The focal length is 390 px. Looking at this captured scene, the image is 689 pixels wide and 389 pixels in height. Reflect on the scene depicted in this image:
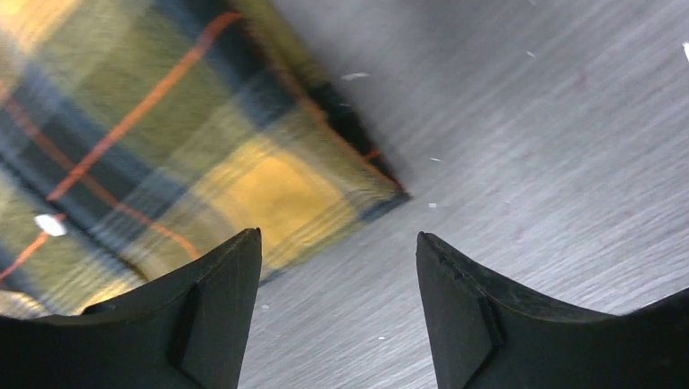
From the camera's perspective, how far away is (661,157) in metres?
0.156

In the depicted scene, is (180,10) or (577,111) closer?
(180,10)

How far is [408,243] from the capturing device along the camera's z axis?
0.197 m

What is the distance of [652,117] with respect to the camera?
5.92 inches

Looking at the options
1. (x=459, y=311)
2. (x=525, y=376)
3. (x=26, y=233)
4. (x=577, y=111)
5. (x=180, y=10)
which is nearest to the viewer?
(x=525, y=376)

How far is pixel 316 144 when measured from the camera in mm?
154

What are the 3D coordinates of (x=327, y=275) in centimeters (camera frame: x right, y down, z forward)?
(-1.0, 4.5, 21.7)

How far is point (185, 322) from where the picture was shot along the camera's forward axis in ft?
0.261

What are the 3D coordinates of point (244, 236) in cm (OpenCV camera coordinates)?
(-3.4, 1.5, 13.3)

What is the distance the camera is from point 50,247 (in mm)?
187

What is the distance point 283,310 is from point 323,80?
0.462 feet

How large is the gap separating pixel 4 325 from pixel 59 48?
0.135 metres

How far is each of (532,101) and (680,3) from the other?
0.055 metres

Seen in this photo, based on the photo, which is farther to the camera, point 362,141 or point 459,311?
point 362,141

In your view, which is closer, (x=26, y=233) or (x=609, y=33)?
(x=609, y=33)

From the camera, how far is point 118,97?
0.146m

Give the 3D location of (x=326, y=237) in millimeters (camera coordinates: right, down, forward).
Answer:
(-8, 20, 182)

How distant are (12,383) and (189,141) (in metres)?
0.128

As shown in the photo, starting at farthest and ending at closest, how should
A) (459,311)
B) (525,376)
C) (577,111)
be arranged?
(577,111)
(459,311)
(525,376)

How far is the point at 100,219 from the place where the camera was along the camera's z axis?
17.4 centimetres

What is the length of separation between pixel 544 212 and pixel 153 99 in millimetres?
174

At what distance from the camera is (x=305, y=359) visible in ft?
0.824

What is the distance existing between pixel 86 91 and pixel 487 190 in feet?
0.561
